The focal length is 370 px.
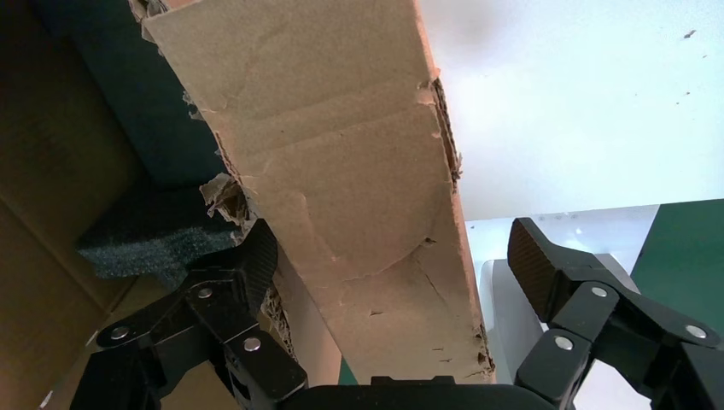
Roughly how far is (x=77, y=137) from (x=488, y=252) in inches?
33.20

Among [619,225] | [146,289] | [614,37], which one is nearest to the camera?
[614,37]

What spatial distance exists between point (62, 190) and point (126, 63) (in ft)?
0.47

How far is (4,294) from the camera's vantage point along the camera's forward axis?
0.32 meters

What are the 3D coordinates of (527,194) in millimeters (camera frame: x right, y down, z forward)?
(176, -16, 397)

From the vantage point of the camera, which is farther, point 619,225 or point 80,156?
point 619,225

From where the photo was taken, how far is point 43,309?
34.6cm

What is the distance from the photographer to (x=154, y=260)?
0.38 meters

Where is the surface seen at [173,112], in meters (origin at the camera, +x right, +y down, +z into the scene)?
(-0.197, -0.101, 0.384)

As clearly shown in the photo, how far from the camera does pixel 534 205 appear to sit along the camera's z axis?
15.94 inches

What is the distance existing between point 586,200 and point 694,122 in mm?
112

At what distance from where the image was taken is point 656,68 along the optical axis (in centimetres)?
31.5

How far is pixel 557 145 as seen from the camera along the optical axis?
1.186ft

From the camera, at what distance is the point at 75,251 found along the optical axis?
38.1 centimetres

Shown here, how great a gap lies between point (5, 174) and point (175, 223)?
0.14 m

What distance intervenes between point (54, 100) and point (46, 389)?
27.6cm

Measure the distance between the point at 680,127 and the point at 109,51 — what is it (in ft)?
1.78

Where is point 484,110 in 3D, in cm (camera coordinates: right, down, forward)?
(11.2, -9.1, 34.1)

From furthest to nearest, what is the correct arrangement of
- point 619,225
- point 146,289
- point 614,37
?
1. point 619,225
2. point 146,289
3. point 614,37

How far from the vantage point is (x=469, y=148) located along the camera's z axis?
36.5cm

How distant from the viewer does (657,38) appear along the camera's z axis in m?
0.30

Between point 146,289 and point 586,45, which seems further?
point 146,289

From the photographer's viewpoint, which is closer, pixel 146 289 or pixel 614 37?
pixel 614 37
